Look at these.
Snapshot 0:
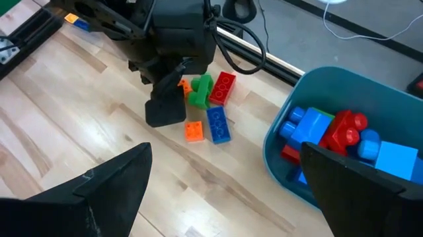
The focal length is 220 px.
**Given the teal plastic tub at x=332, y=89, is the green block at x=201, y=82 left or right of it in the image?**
left

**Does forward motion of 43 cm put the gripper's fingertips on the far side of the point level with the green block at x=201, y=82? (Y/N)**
Y

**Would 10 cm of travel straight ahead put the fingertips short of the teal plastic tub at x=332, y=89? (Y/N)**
Y

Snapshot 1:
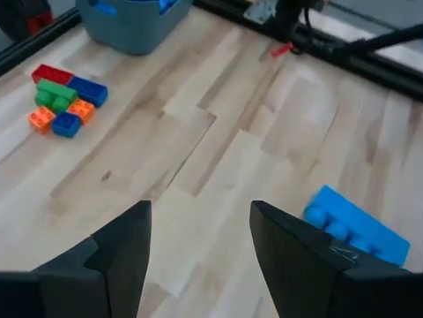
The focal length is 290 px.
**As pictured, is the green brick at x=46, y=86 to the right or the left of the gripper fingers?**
left

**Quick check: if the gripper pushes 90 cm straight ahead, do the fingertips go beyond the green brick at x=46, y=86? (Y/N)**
Y

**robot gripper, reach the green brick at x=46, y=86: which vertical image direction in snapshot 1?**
up

